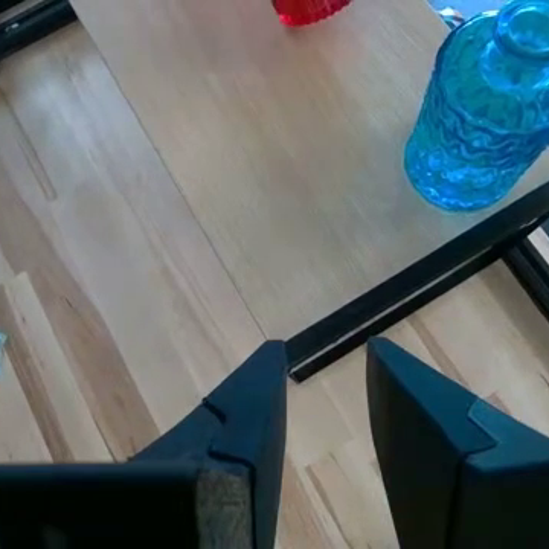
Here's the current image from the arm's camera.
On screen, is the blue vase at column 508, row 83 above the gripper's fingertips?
yes
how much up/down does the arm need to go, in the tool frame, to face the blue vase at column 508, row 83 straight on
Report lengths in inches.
2 up
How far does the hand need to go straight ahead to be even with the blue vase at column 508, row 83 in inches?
4
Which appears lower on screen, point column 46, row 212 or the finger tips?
the finger tips
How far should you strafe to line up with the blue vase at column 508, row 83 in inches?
3 right
